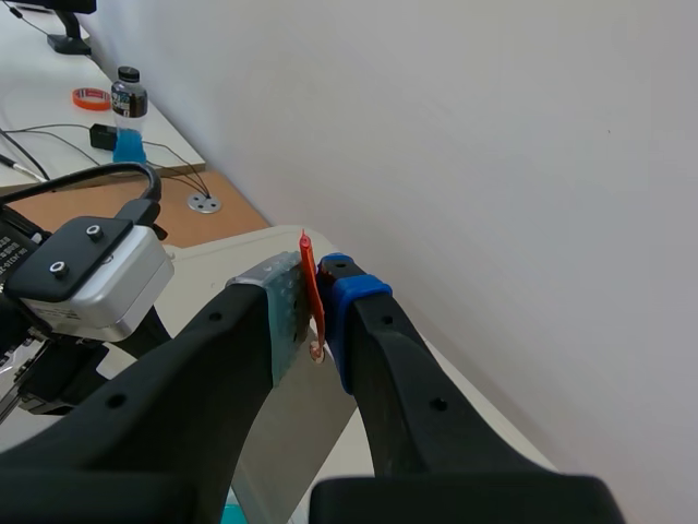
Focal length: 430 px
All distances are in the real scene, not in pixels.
Pixel x=256, y=110 lies at a distance from pixel x=608, y=461 of about 888 millimeters.
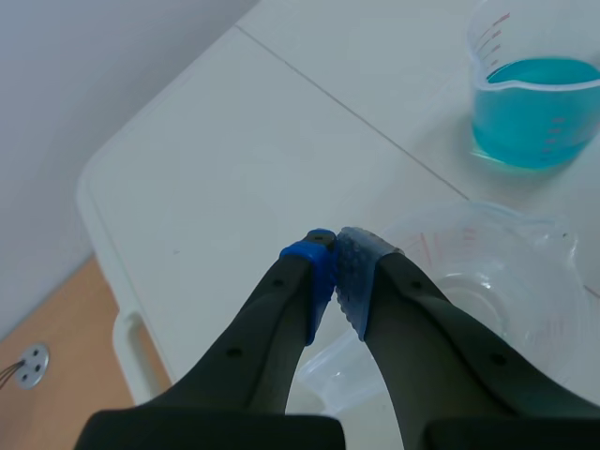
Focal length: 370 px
Pixel x=75, y=434 lies at a distance from pixel x=379, y=105 of about 637 millimeters.
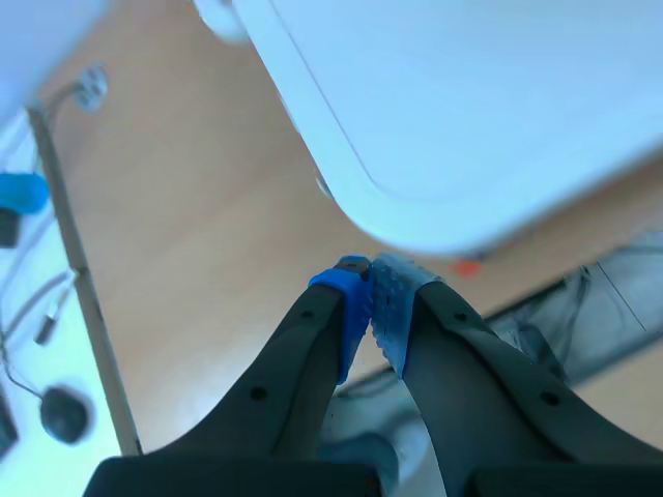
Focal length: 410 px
Pixel x=248, y=279 lies at a distance from pixel x=194, y=245 of about 98 millimeters.
